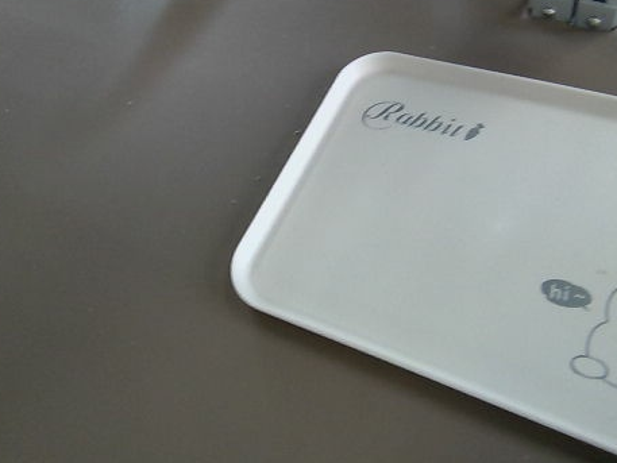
Estimate the camera's range to pixel x=299, y=269. (Unit: m) A rough figure will do.
about 0.42 m
Does pixel x=15, y=111 appear closer to the camera than pixel x=330, y=327 in this picture? (Y/N)
N
If I'm looking through this camera, how far away is pixel x=552, y=304 (m)? A rough figure will do.
about 0.37 m
Can you measure pixel x=552, y=304 to pixel x=330, y=327 (m)? A rough figure will do.
about 0.14 m
How far from the camera would you say pixel x=496, y=104 is (m)? A rough figure will do.
about 0.45 m
From this vantage point, how far off is pixel x=270, y=312 (m)? A rough figure will do.
about 0.41 m
Pixel x=269, y=292 closer than 0.2 m to the lens? (Y/N)
N
